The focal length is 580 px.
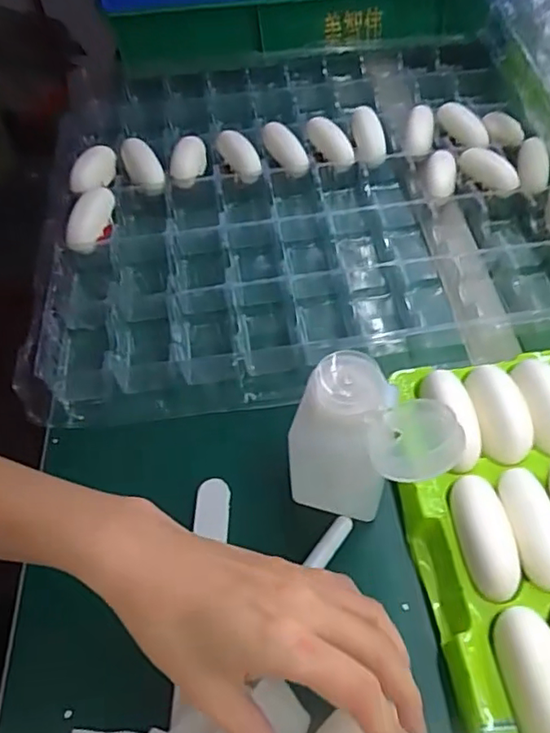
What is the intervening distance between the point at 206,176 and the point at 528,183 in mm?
283

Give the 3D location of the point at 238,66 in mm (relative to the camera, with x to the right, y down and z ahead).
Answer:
(-39, -339, 682)

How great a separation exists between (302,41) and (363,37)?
73mm

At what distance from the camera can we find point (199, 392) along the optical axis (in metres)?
0.413

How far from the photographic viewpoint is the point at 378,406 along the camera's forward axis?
278 mm

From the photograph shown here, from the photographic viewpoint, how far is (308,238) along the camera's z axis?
1.648ft

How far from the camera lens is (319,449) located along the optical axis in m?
0.300

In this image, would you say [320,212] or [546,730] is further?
[320,212]

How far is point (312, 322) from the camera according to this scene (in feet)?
1.498

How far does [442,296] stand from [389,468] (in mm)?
249

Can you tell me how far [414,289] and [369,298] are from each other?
0.036m

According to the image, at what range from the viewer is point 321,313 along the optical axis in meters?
0.455

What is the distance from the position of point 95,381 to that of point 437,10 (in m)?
0.567

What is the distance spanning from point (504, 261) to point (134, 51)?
0.503 meters

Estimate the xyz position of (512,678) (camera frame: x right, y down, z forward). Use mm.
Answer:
(114, 150, 263)

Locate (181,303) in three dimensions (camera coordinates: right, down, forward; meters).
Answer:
(-0.070, -0.047, 0.457)

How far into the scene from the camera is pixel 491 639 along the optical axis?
275mm

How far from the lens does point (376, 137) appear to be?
533 millimetres

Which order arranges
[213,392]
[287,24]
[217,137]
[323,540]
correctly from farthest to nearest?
[287,24], [217,137], [213,392], [323,540]

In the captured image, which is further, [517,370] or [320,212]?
[320,212]

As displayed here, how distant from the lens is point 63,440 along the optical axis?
40.4cm

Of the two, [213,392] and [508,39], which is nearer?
[213,392]

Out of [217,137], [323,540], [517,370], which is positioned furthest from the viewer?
[217,137]
